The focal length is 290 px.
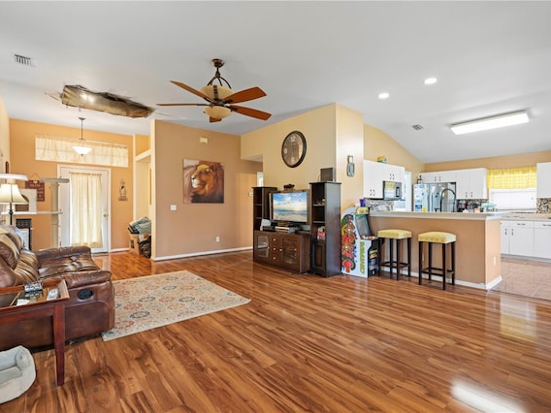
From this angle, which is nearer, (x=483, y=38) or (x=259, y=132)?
(x=483, y=38)

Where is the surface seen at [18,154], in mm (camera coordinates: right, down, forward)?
(-5363, -1088, 6324)

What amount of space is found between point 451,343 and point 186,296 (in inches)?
119

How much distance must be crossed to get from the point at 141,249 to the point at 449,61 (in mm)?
6821

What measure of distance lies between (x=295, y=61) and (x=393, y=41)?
1144 mm

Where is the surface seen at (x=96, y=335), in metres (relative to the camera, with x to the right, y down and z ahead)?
(-1.64, 1.19, 2.74)

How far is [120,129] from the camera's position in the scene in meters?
7.04

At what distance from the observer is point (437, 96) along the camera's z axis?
4.60 metres

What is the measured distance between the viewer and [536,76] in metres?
3.80

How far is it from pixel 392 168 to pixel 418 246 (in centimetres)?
254

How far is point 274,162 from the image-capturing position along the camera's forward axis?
6.32 m

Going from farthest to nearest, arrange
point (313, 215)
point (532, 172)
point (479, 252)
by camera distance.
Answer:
1. point (532, 172)
2. point (313, 215)
3. point (479, 252)

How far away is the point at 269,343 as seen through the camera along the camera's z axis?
8.28 ft

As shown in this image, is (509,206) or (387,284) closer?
(387,284)

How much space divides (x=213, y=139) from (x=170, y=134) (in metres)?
1.04

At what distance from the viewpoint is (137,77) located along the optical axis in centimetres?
406

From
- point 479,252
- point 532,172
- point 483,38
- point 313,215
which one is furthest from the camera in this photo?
point 532,172

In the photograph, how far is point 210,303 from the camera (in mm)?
3524

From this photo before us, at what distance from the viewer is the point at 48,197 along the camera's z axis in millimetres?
6659

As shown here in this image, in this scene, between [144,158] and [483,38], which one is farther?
[144,158]

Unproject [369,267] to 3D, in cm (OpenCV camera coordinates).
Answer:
(158, 102, 479)

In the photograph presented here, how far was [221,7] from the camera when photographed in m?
2.59

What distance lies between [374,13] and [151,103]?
12.9ft
